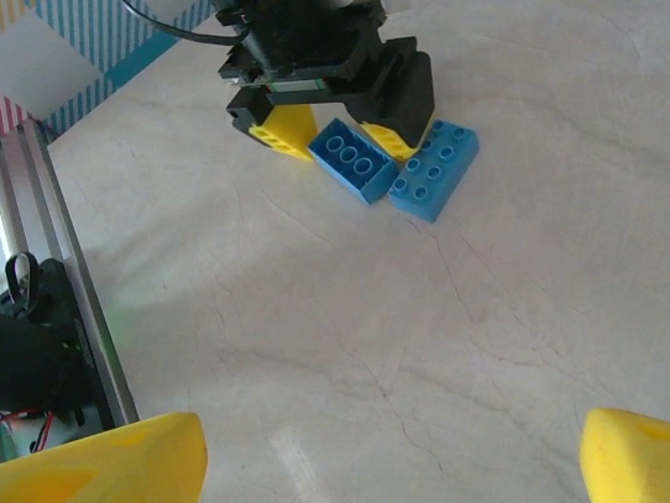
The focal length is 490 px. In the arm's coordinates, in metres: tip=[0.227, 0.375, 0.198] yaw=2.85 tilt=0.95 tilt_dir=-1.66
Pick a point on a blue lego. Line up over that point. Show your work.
Blue lego: at (432, 174)
Spot straight below the gripper: (489, 474)
Gap right in the picture ≈ -0.016 m
Gap up in the picture ≈ 0.177 m
Picture right, in the arm's axes = (cos(yaw), sin(yaw)) = (cos(2.85), sin(2.85)) = (-0.958, 0.287)
Picture up, in the arm's axes = (-sin(yaw), cos(yaw)) = (-0.287, -0.958)
Move = gap right · picture right + gap up · picture up = -0.016 · (-0.958, 0.287) + 0.177 · (-0.287, -0.958) = (-0.035, -0.174) m
Goal = tip + move = (0.227, 0.375) + (-0.035, -0.174) = (0.192, 0.201) m
Distance to move = √((-0.035)² + (-0.174)²) = 0.177 m
Lined up to begin with (within 0.02 m)? 0.177 ≥ 0.02, so no
